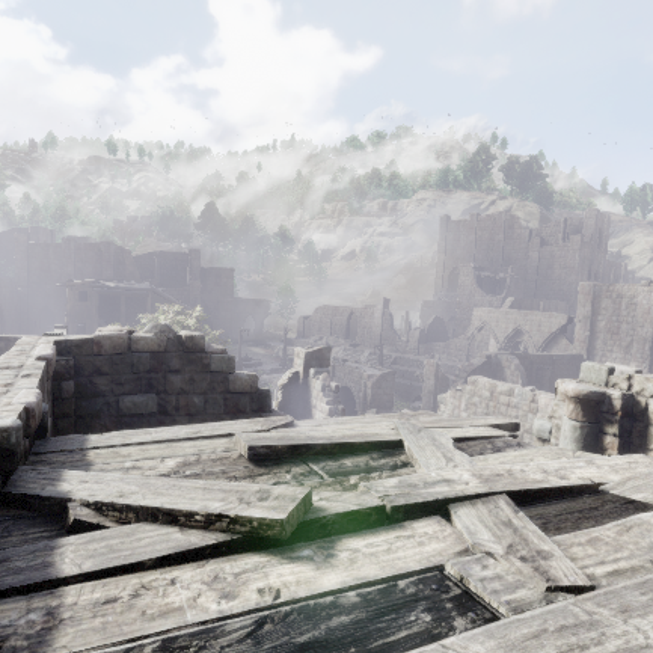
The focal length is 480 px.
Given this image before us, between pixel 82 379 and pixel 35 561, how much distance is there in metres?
6.71

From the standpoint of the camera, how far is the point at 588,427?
858 cm

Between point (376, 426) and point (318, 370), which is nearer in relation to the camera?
point (376, 426)

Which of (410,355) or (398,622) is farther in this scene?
(410,355)

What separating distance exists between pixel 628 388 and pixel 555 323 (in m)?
38.9

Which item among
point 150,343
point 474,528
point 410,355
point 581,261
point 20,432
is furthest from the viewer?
point 581,261

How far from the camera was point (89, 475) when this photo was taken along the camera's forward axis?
420 cm

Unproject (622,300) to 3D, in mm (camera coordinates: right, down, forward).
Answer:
(22966, -1938, 39156)

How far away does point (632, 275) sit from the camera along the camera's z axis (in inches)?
3176

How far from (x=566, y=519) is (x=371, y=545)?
1763mm

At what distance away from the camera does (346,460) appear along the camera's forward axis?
17.7 ft

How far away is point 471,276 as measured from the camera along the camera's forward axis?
63233mm

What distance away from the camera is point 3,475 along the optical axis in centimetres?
393

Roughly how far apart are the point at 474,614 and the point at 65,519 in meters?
2.92

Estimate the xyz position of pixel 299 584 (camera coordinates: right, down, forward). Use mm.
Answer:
(-169, 1563, 2894)

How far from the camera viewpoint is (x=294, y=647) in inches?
93.9

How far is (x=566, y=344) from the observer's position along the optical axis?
43.7 meters

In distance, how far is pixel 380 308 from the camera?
60.2 metres

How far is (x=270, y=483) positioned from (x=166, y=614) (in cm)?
208

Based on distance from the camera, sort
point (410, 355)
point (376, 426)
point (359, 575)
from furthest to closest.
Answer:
point (410, 355) > point (376, 426) > point (359, 575)

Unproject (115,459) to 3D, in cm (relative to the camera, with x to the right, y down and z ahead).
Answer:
(-233, 147, 517)

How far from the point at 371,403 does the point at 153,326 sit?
26.1 meters

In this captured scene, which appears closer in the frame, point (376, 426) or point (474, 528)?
point (474, 528)
